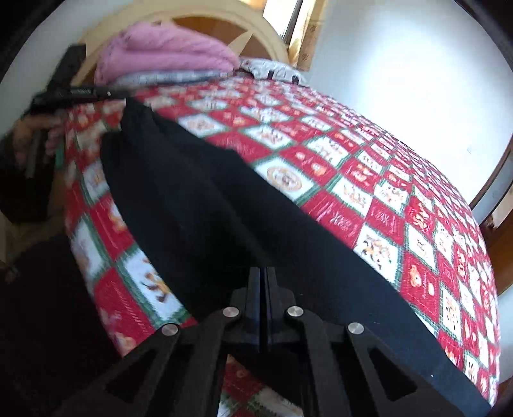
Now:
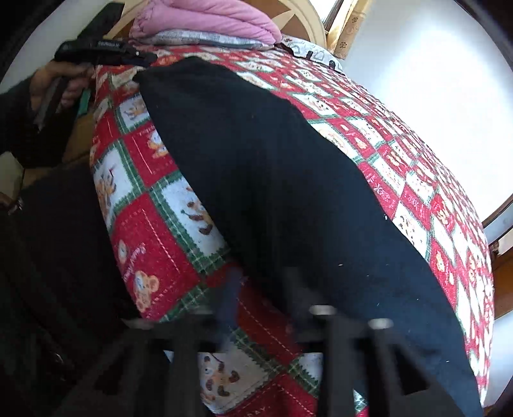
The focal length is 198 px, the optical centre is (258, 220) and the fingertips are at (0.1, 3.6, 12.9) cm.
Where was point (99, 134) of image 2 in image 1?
[70, 205]
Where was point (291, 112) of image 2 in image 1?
[225, 164]
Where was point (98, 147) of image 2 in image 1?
[70, 220]
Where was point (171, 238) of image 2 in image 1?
[136, 306]
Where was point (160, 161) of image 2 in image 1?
[120, 234]
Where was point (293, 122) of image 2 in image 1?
[225, 177]
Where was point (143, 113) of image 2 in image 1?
[103, 181]
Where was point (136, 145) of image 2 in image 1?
[100, 218]
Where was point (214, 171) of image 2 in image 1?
[163, 242]
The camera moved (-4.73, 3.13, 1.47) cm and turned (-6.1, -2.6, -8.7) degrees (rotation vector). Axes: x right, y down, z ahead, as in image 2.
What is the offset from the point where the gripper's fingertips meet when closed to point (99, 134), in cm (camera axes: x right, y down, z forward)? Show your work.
In image 1: (70, 205)
Lens distortion: too large to triangulate
Estimated depth ≈ 17.6 cm
Right of the camera ≈ -20.8 cm
Down from the camera ≈ -11.2 cm
From the fingertips = (right, down, depth) - fingertips = (-20.8, -11.2, 17.6) - (0.1, 3.6, 12.9) = (-20.9, -14.8, 4.7) cm
Between the fingers? no
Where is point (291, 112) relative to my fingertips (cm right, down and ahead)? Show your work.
In image 1: (225, 164)
Lens distortion: too large to triangulate
Estimated depth ≈ 20.9 cm
Right of the camera ≈ 4.0 cm
Down from the camera ≈ -13.0 cm
From the fingertips = (right, down, depth) - fingertips = (4.0, -13.0, 20.9) - (0.1, 3.6, 12.9) = (3.9, -16.6, 8.0) cm
Between the fingers? no
